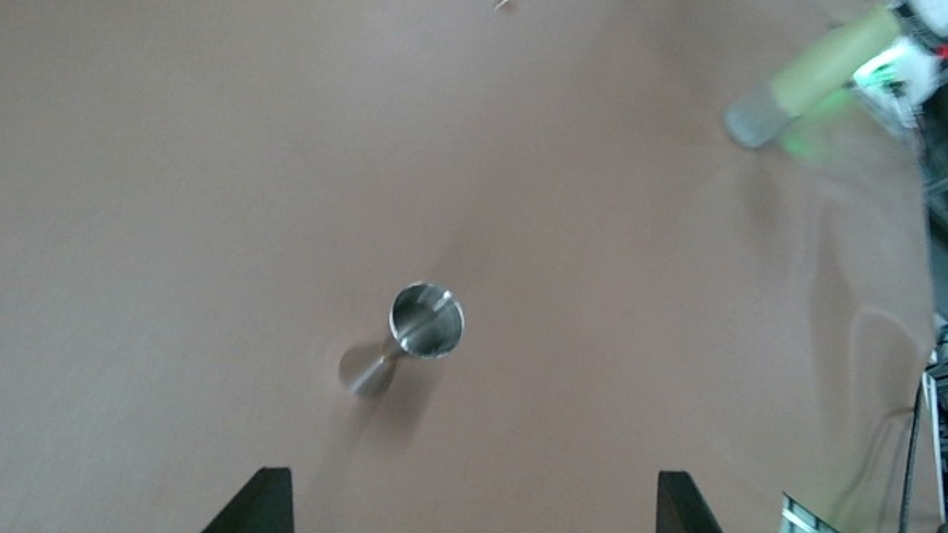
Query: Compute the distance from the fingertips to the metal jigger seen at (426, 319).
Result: About 23.9 cm.
